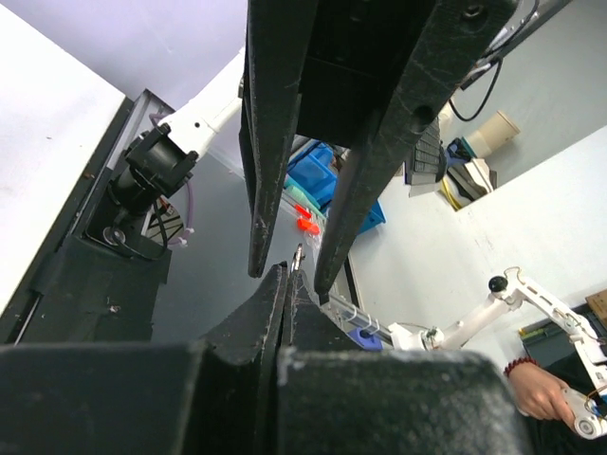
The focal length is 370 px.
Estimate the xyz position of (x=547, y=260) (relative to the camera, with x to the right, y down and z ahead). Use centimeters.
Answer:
(135.4, 15.6, 203.0)

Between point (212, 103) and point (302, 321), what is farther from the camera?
point (212, 103)

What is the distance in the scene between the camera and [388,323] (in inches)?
98.55

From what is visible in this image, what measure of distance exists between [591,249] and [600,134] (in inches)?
29.59

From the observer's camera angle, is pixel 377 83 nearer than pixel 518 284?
Yes

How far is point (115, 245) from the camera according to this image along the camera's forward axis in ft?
1.632

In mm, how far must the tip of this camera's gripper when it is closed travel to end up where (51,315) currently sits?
368

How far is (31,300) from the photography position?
0.390 m

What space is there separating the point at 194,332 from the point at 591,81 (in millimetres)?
3180

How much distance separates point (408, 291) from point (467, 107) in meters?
1.599

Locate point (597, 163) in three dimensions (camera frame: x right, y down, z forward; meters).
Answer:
(1.676, -0.387, 2.090)

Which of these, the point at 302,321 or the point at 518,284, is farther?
the point at 518,284

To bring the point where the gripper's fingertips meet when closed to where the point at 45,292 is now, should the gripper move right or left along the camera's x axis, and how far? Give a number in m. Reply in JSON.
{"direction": "left", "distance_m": 0.276}

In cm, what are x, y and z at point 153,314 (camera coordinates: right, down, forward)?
(-19.7, 10.9, 49.3)

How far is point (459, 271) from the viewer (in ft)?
7.677

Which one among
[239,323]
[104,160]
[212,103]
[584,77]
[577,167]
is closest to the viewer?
[239,323]

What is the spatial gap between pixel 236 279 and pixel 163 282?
0.158 m

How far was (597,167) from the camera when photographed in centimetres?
207.8

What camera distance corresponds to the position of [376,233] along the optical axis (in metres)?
2.931

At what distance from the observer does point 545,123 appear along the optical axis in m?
2.613

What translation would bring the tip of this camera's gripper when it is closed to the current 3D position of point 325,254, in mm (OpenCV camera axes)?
(15, -8, 2)

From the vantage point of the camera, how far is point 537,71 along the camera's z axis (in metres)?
2.862

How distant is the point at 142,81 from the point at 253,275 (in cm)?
72.9

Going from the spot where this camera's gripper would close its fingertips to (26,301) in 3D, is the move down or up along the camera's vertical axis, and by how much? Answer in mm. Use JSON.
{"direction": "down", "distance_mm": 56}

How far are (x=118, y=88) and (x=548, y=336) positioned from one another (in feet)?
6.906

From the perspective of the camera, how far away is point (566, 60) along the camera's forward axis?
9.011 feet

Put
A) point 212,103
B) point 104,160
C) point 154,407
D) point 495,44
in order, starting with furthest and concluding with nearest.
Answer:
point 495,44 > point 104,160 > point 212,103 > point 154,407
